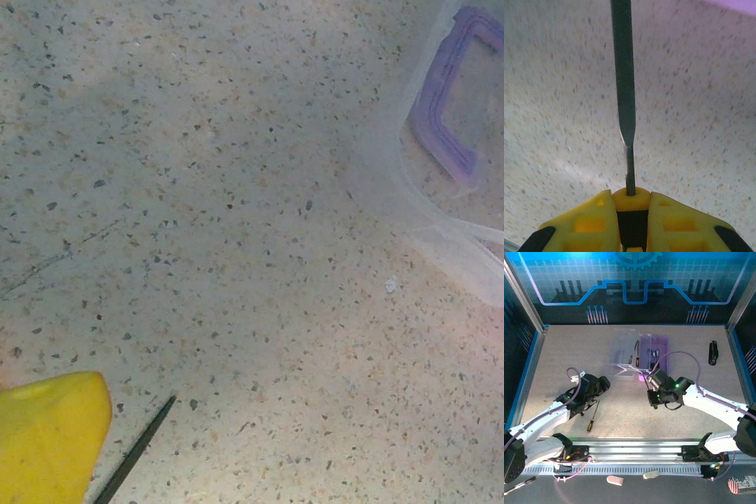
The z-distance from the camera to the squared purple handle at 430,100 is 26 centimetres.
The sideways correction needed to align the end effector with the squared purple handle at 430,100 is 7 centimetres to the right.
